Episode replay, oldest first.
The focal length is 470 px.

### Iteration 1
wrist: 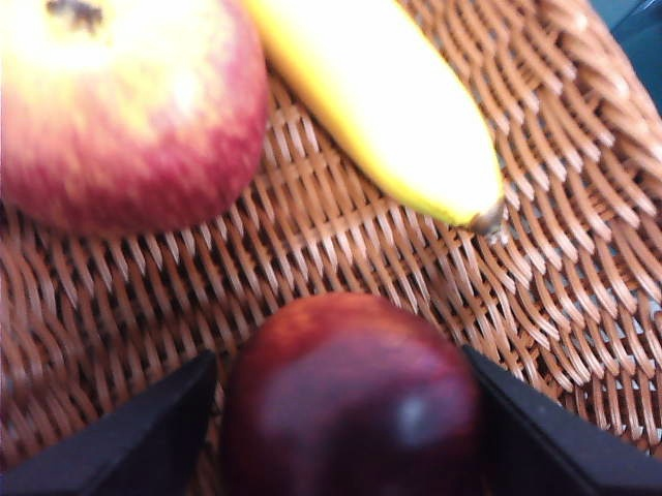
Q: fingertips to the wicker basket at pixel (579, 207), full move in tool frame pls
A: 66 millimeters to the right, 36 millimeters up, 22 millimeters forward
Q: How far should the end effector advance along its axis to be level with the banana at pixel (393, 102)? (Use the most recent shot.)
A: 25 millimeters

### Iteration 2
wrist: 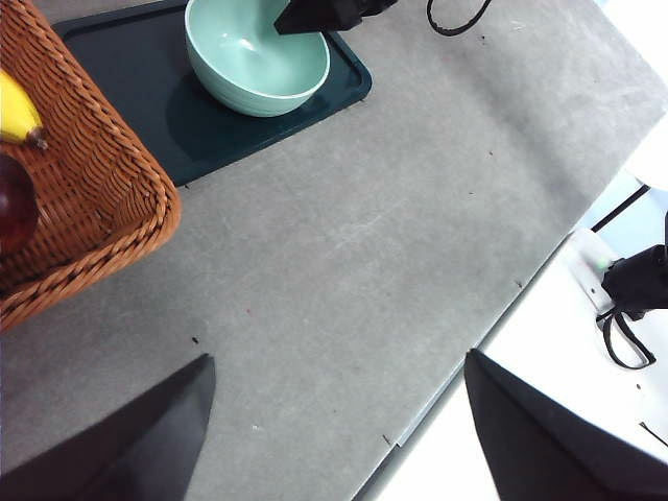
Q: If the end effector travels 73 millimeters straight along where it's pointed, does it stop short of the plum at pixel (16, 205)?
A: yes
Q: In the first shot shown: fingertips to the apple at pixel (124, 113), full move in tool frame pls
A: 41 millimeters to the left, 64 millimeters up, 13 millimeters back
